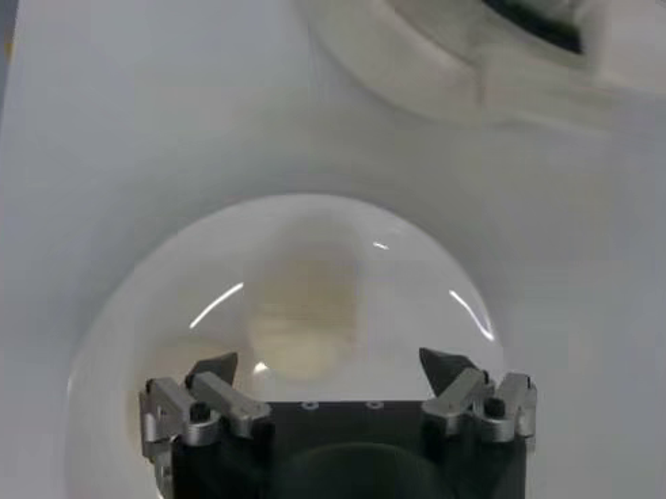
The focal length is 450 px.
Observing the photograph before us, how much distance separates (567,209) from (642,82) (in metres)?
0.23

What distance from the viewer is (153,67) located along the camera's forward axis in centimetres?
29.8

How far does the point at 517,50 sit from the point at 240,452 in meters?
0.20

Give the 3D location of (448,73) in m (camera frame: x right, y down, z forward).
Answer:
(0.067, -0.102, 0.266)

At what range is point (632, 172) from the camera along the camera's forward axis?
1.338 ft

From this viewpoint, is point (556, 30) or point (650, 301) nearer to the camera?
point (556, 30)

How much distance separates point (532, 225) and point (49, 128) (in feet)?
1.20

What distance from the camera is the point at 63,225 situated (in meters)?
0.28

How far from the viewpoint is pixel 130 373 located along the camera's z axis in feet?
0.91

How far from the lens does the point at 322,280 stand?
1.044 ft

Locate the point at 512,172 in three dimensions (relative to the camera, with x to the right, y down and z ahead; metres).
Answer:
(0.146, -0.063, 0.374)

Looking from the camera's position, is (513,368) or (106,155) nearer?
(106,155)

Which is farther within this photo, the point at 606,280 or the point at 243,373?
the point at 606,280

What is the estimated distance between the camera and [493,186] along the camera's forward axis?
0.37 m

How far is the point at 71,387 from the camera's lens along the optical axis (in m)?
0.26

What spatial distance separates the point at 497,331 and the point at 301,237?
7.16 inches

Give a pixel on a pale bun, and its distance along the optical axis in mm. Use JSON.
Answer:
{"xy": [305, 316], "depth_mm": 317}

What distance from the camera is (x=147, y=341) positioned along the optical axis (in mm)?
281
